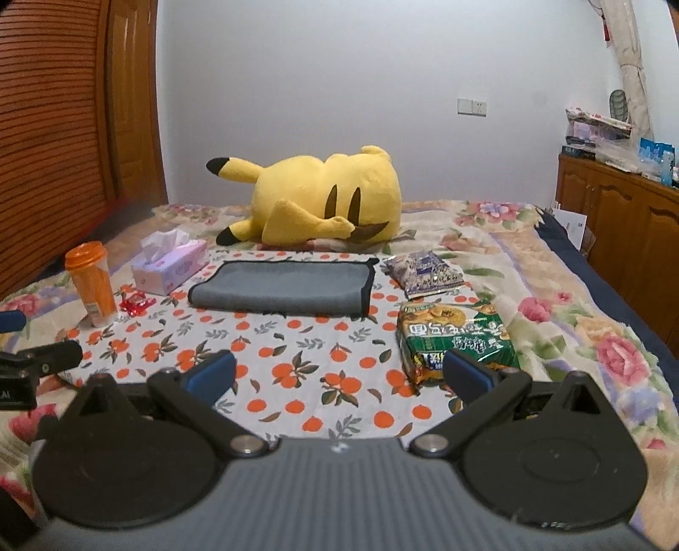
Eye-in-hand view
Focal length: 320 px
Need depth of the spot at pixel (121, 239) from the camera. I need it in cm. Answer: 78.5 cm
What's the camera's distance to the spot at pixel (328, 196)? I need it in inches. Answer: 29.1 in
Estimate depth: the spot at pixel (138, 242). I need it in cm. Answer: 78.7 cm
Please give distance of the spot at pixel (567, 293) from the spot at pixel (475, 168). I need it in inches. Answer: 52.0 in
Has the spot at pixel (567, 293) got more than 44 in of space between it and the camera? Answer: no
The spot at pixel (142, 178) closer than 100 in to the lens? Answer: yes
